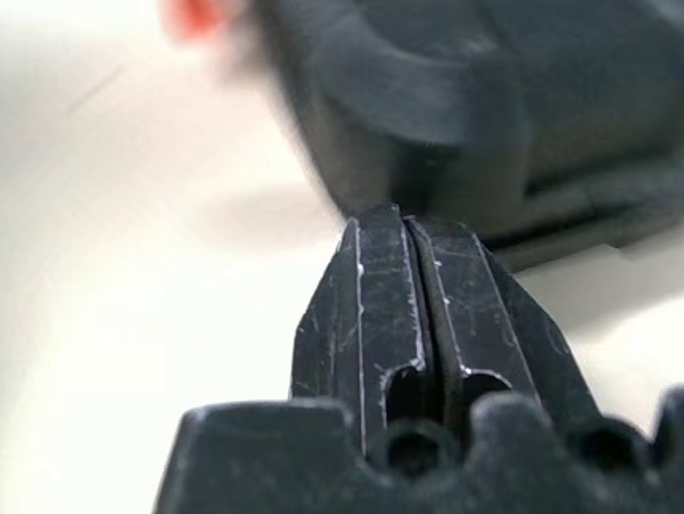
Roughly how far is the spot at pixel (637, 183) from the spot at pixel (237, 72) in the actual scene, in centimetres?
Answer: Best guess: 11.8 centimetres.
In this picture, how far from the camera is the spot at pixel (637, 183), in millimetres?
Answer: It's about 115 millimetres away.
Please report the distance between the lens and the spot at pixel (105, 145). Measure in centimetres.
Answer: Maybe 17.8 centimetres.
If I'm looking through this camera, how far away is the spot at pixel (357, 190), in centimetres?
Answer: 10.9 centimetres, roughly.
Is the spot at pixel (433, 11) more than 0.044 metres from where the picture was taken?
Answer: yep
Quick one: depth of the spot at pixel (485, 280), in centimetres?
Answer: Around 7.3 centimetres.
